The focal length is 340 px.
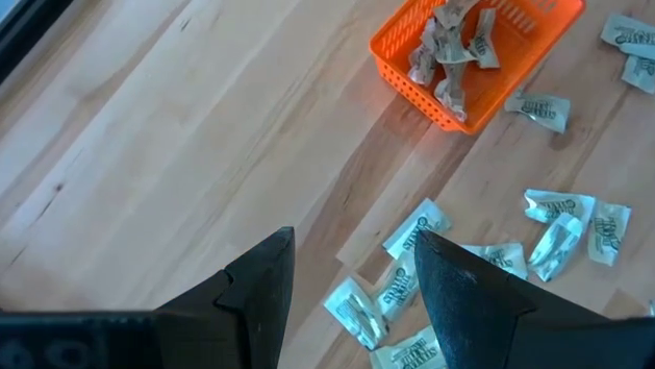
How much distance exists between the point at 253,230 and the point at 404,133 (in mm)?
170

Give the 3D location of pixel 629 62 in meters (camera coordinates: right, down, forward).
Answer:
(0.297, -0.120, 0.329)

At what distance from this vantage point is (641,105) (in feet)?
1.069

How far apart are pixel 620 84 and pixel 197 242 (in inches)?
17.22

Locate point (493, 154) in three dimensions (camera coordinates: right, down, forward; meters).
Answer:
(0.159, -0.028, 0.322)

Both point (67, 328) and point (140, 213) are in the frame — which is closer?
point (67, 328)

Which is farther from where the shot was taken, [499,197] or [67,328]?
[499,197]

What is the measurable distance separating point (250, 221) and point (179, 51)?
184mm

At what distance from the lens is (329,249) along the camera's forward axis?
12.32 inches

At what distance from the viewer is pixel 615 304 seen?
12.00 inches

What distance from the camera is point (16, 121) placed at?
0.328 m

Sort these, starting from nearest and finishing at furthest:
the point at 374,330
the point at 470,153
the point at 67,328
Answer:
the point at 67,328 → the point at 374,330 → the point at 470,153

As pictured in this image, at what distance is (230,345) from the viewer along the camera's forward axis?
6.1 cm

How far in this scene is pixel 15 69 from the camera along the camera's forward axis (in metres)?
0.334

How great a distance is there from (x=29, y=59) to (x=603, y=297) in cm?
59.6

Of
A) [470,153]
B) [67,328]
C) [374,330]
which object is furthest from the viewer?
[470,153]

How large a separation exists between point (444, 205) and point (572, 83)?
178mm

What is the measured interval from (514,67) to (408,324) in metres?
0.261

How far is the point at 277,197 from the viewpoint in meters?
0.319

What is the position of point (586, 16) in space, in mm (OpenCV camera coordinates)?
(261, -169, 336)

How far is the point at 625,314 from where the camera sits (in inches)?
11.97

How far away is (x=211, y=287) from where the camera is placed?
69mm
